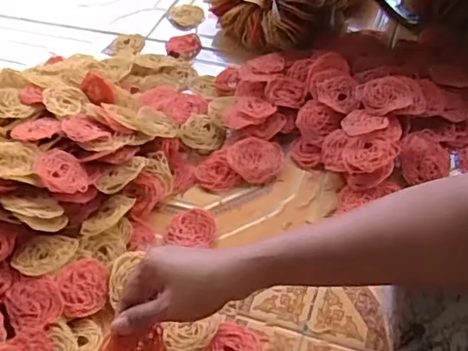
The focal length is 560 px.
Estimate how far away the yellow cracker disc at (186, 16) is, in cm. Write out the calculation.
Edges: (167, 16), (205, 16)
Real size ≈ 6.7 cm
Apparent size = 205 - 167 = 38 px
Depth = focal length × real size / apparent size = 560 × 6.7 / 38 = 98.7 cm
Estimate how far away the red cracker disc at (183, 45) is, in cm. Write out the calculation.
Edges: (165, 46), (202, 46)
Real size ≈ 6.0 cm
Apparent size = 202 - 165 = 37 px
Depth = focal length × real size / apparent size = 560 × 6.0 / 37 = 90.8 cm
